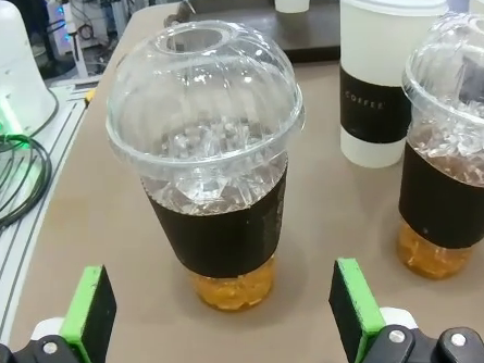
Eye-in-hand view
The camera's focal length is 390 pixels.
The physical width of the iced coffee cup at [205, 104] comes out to 3 inches.
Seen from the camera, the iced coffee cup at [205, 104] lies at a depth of 6 inches.
